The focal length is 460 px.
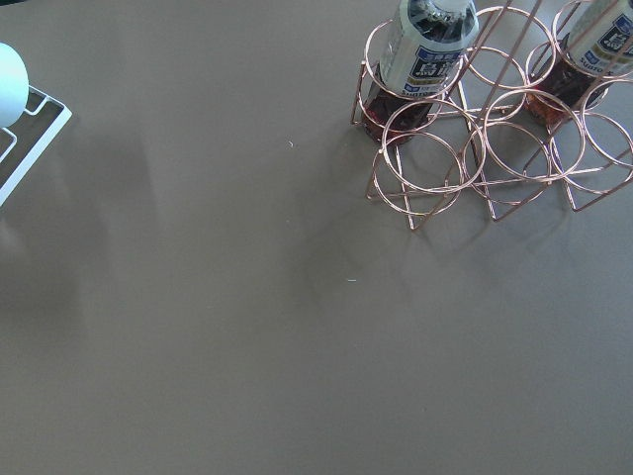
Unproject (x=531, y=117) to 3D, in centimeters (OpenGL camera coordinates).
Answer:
(24.3, 13.9, -52.0)

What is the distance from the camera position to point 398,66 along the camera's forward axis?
0.369m

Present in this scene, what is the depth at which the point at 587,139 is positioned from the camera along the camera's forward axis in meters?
0.515

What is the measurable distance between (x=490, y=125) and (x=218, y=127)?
0.301 m

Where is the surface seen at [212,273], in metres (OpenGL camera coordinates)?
(-0.106, -0.034, -0.464)

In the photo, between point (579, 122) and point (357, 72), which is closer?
point (579, 122)

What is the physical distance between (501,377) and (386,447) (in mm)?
130

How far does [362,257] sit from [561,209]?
222 mm

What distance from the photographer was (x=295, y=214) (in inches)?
19.01

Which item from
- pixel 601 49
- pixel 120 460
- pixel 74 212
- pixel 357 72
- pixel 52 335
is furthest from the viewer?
pixel 357 72

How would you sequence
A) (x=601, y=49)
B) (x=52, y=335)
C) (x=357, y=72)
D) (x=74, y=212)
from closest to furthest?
(x=601, y=49) → (x=52, y=335) → (x=74, y=212) → (x=357, y=72)

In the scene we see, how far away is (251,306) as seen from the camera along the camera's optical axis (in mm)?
456

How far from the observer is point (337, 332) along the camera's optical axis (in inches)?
17.80

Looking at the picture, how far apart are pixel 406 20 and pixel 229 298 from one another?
0.960ft

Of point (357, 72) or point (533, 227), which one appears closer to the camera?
point (533, 227)

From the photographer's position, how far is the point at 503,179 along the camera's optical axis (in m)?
0.500

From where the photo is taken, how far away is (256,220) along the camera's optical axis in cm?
48.0

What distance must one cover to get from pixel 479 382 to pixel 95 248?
15.88 inches

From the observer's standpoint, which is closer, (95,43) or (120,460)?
(120,460)

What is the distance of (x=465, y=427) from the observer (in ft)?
1.415

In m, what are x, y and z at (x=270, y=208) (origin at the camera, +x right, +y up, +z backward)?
(-0.049, 0.034, -0.484)

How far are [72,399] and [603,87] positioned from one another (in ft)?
1.906

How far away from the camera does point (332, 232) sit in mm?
479
